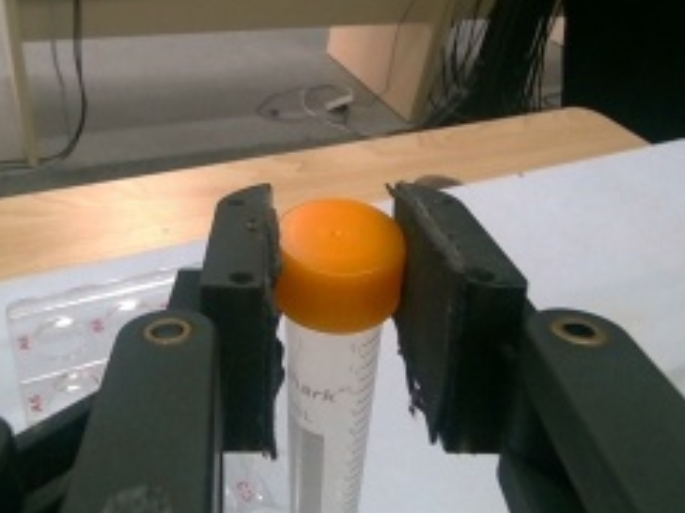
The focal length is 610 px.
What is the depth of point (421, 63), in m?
1.788
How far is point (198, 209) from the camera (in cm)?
40.8
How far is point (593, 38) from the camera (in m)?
1.293
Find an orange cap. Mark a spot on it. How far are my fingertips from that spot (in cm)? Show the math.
Where the fingertips would meet: at (326, 263), depth ≈ 11.2 cm
Orange cap: at (342, 249), depth ≈ 9.3 cm
Ahead = object depth − fingertip depth = 9.3 − 11.2 = -1.9 cm
Right of the fingertips ≈ 0.1 cm
Down from the fingertips ≈ -0.3 cm
Total distance = √(ahead² + right² + down²) = √((-1.9)² + 0.1² + (-0.3)²) = 1.9 cm
